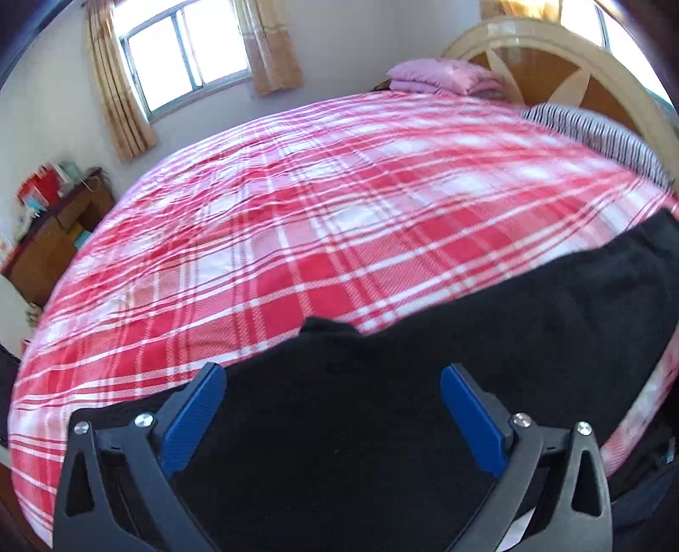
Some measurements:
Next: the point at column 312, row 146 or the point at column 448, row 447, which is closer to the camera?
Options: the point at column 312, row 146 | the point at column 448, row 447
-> the point at column 448, row 447
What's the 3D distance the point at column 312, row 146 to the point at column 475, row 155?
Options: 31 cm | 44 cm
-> 31 cm
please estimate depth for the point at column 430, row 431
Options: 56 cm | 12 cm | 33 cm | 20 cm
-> 12 cm
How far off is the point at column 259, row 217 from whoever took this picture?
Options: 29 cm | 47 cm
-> 29 cm
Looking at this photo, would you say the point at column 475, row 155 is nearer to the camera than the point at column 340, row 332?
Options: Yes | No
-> No
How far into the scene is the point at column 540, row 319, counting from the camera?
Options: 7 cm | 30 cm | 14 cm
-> 14 cm
